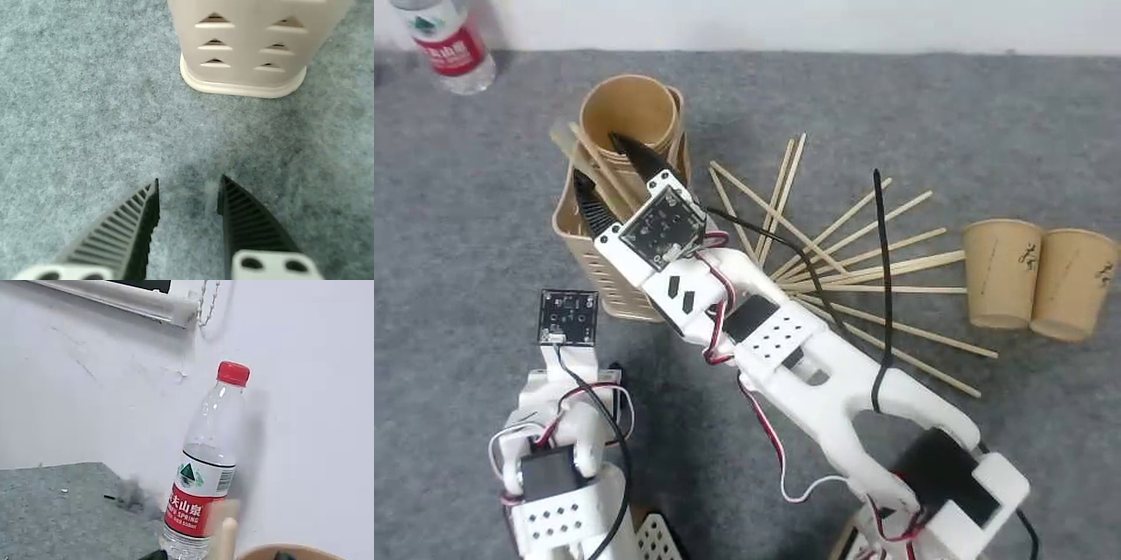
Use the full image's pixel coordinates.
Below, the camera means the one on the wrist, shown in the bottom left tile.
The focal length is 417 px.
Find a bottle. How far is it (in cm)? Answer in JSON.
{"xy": [208, 469], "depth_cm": 41.9}
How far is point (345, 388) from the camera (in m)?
0.379
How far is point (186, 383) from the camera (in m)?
0.503
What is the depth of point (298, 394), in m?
0.410
